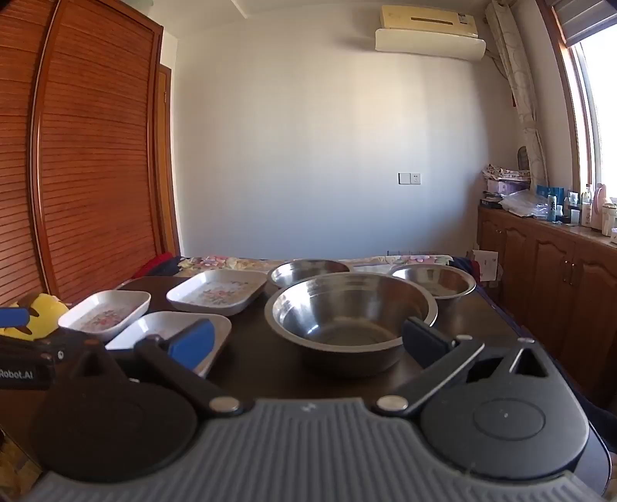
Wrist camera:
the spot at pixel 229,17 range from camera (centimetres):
165.3
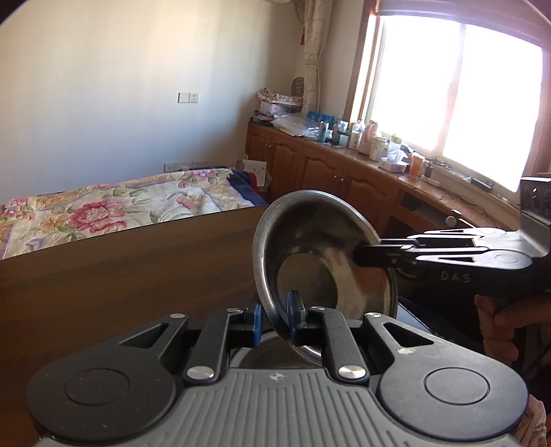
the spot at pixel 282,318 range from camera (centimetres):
13.0
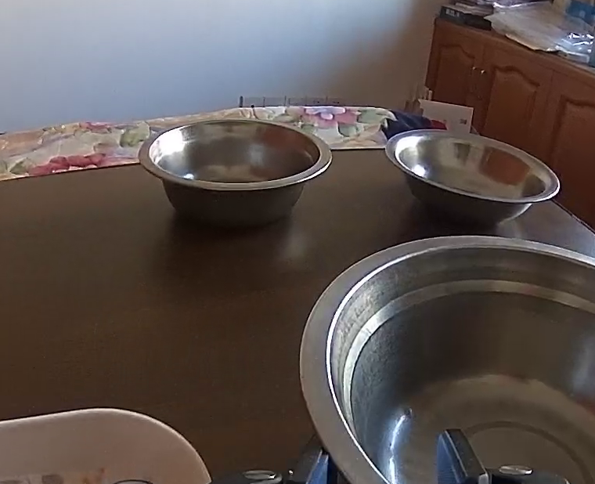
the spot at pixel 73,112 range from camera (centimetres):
191.3
